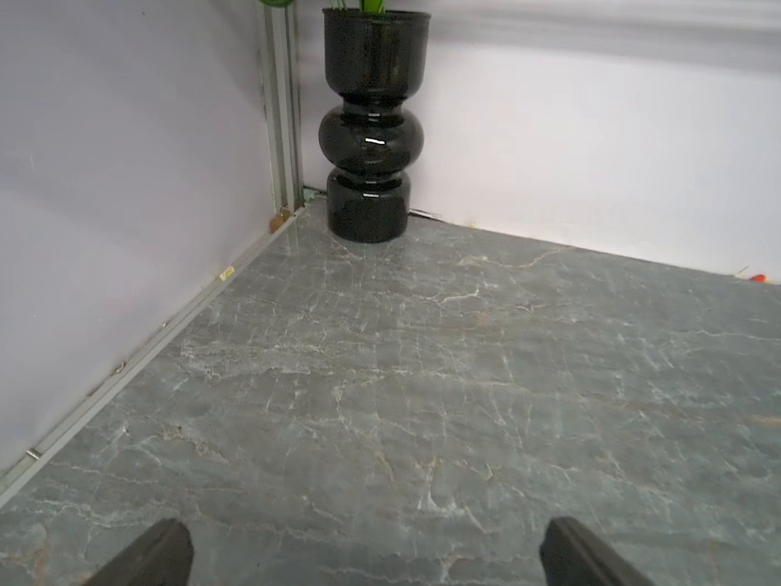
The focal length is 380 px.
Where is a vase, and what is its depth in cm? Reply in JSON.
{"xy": [371, 139], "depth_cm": 33.9}
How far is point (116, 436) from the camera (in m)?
0.223
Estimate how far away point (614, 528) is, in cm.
19.4
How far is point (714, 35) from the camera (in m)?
0.323
